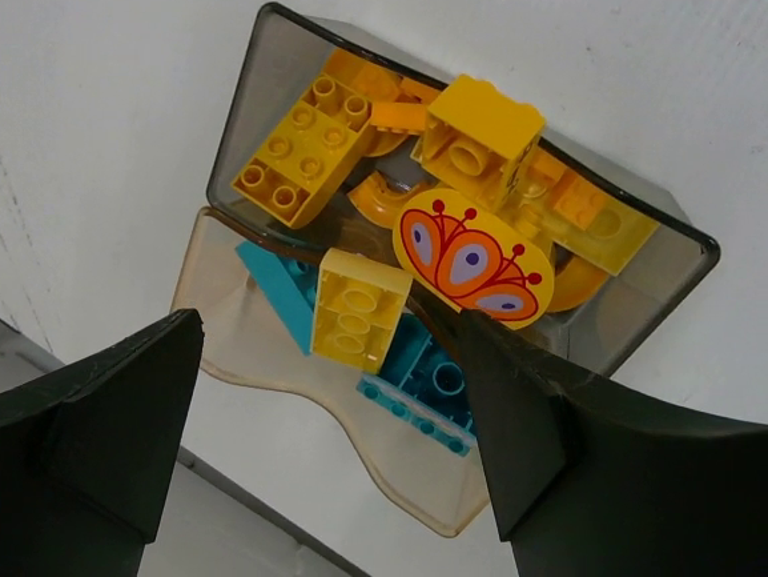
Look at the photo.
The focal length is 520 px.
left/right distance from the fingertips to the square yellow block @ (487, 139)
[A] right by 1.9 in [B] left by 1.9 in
A
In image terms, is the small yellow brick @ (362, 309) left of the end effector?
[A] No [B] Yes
A
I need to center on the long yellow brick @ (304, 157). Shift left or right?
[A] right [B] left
B
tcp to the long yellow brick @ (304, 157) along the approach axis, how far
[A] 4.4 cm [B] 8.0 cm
B
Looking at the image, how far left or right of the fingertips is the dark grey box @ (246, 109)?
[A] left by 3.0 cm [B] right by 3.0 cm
A
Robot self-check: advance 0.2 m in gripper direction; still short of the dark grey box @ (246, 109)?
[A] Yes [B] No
B
